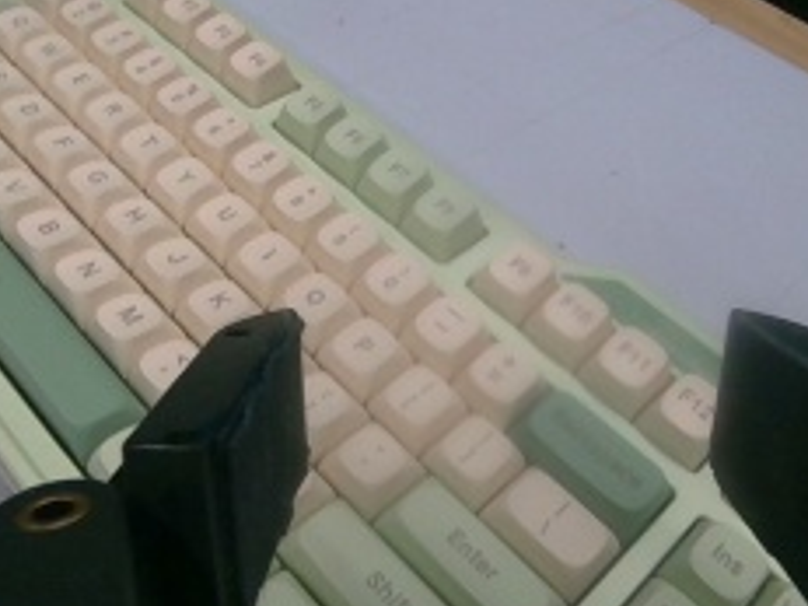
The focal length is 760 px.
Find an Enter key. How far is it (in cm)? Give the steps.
Location: (480, 544)
Opposite edges: (443, 596), (500, 539)
Size in the image = sqrt((500 - 443)**2 + (596 - 539)**2) = 81 px
Physical size ~ 1.7 cm
Distance from the camera = focal length * physical size / size in the image = 760 * 1.7 / 81 = 16.0 cm
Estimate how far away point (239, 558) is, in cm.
7.5
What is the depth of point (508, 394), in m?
0.180
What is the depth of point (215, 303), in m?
0.189
